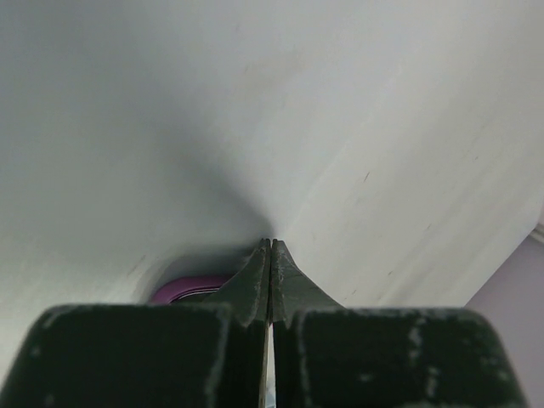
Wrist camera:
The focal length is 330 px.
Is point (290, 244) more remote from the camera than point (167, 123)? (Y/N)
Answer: Y.
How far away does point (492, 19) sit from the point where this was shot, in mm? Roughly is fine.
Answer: 155 mm.
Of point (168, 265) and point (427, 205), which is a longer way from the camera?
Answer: Point (427, 205).
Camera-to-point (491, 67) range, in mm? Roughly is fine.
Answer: 181 mm.
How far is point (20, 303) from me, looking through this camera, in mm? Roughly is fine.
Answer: 88 mm.
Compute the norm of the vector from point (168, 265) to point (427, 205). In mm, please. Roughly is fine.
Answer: 197 mm.
